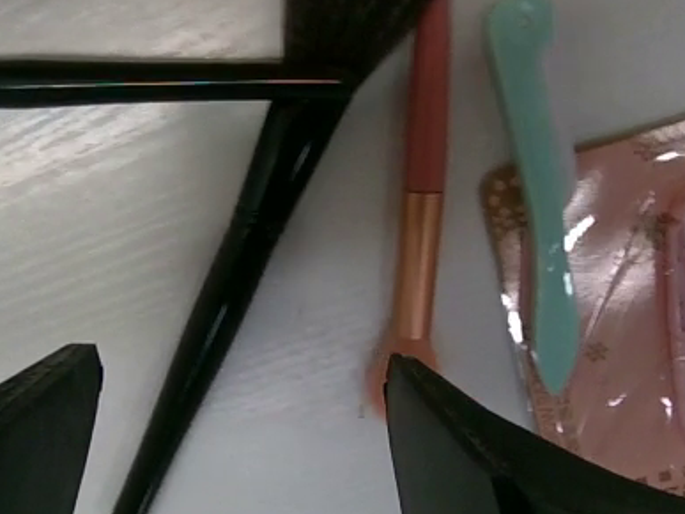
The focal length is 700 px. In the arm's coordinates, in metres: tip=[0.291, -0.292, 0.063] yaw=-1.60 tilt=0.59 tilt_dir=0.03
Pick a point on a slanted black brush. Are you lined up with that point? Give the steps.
Slanted black brush: pixel (248, 240)
Going straight down, the gripper lands at: (250, 302)
Gap right in the image ≈ -0.001 m
Gap up in the image ≈ 0.018 m
Image right, in the arm's axes = (cos(yaw), sin(yaw)) = (cos(-1.60), sin(-1.60)) = (-0.029, -1.000)
Image up, in the arm's axes = (-sin(yaw), cos(yaw)) = (1.000, -0.029)
Move = gap right × image right + gap up × image up = -0.001 × (-0.029, -1.000) + 0.018 × (1.000, -0.029) = (0.018, 0.000) m
Goal = tip + move = (0.291, -0.292) + (0.018, 0.000) = (0.309, -0.292) m
Length of the move = √(0.018² + 0.000²) = 0.018 m
Lined up (within 0.02 m)? 0.018 < 0.02, so yes
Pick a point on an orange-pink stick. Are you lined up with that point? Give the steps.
Orange-pink stick: pixel (416, 213)
Going straight down, the gripper lands at: (250, 302)
Gap right in the image ≈ 0.043 m
Gap up in the image ≈ 0.026 m
Image right, in the arm's axes = (cos(yaw), sin(yaw)) = (cos(-1.60), sin(-1.60)) = (-0.029, -1.000)
Image up, in the arm's axes = (-sin(yaw), cos(yaw)) = (1.000, -0.029)
Move = gap right × image right + gap up × image up = 0.043 × (-0.029, -1.000) + 0.026 × (1.000, -0.029) = (0.025, -0.044) m
Goal = tip + move = (0.291, -0.292) + (0.025, -0.044) = (0.316, -0.336) m
Length of the move = √(0.025² + (-0.044)²) = 0.051 m
Lined up (within 0.02 m)? 0.051 ≥ 0.02, so no
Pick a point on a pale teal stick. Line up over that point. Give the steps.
Pale teal stick: pixel (540, 195)
Going straight down, the gripper lands at: (250, 302)
Gap right in the image ≈ 0.075 m
Gap up in the image ≈ 0.030 m
Image right, in the arm's axes = (cos(yaw), sin(yaw)) = (cos(-1.60), sin(-1.60)) = (-0.029, -1.000)
Image up, in the arm's axes = (-sin(yaw), cos(yaw)) = (1.000, -0.029)
Move = gap right × image right + gap up × image up = 0.075 × (-0.029, -1.000) + 0.030 × (1.000, -0.029) = (0.028, -0.076) m
Goal = tip + move = (0.291, -0.292) + (0.028, -0.076) = (0.319, -0.368) m
Length of the move = √(0.028² + (-0.076)²) = 0.081 m
Already lined up (within 0.02 m)? 0.081 ≥ 0.02, so no
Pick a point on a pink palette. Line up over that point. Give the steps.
Pink palette: pixel (657, 319)
Going straight down, the gripper lands at: (250, 302)
Gap right in the image ≈ 0.113 m
Gap up in the image ≈ -0.004 m
Image right, in the arm's axes = (cos(yaw), sin(yaw)) = (cos(-1.60), sin(-1.60)) = (-0.029, -1.000)
Image up, in the arm's axes = (-sin(yaw), cos(yaw)) = (1.000, -0.029)
Move = gap right × image right + gap up × image up = 0.113 × (-0.029, -1.000) + (-0.004) × (1.000, -0.029) = (-0.007, -0.113) m
Goal = tip + move = (0.291, -0.292) + (-0.007, -0.113) = (0.284, -0.405) m
Length of the move = √((-0.007)² + (-0.113)²) = 0.113 m
Already lined up (within 0.02 m)? 0.113 ≥ 0.02, so no
